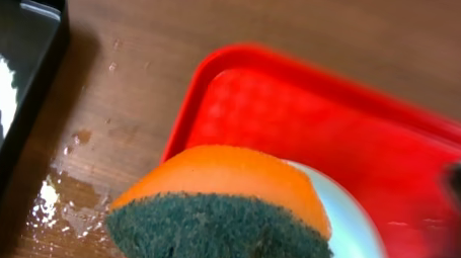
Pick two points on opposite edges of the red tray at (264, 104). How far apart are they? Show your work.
Actual span ≈ 25.7 cm
Edges: (184, 101), (455, 209)
Span in pixels = sqrt((455 - 184)^2 + (209 - 101)^2) = 292 px
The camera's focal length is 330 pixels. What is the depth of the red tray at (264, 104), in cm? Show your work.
Distance from the camera = focal length * actual span / span in pixels = 330 * 25.7 / 292 = 29.0 cm
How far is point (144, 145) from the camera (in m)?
0.265
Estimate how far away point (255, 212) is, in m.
0.073
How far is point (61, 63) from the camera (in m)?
0.269
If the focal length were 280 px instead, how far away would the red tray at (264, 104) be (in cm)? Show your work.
Distance from the camera = focal length * actual span / span in pixels = 280 * 25.7 / 292 = 24.6 cm
